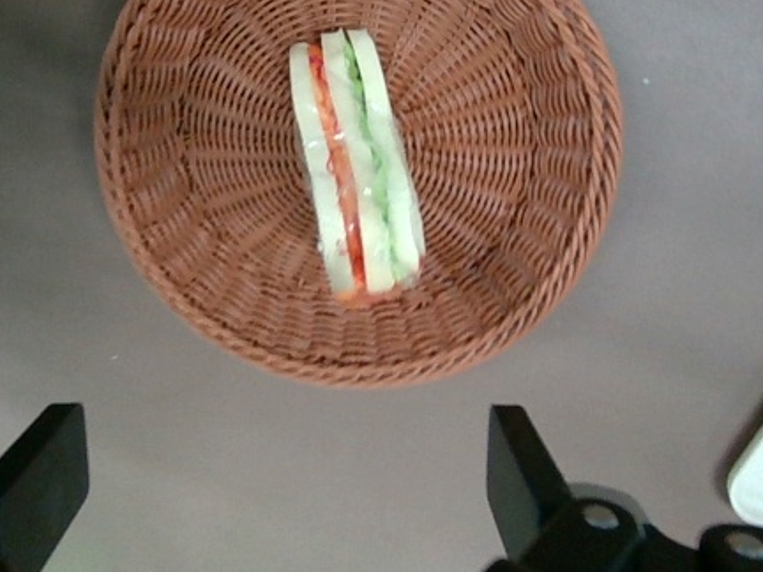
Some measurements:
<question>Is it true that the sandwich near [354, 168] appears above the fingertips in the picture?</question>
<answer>yes</answer>
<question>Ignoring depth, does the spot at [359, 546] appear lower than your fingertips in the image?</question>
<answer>yes</answer>
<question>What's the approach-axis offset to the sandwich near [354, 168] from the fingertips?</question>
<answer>7.5in</answer>
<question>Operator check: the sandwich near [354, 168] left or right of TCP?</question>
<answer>right</answer>
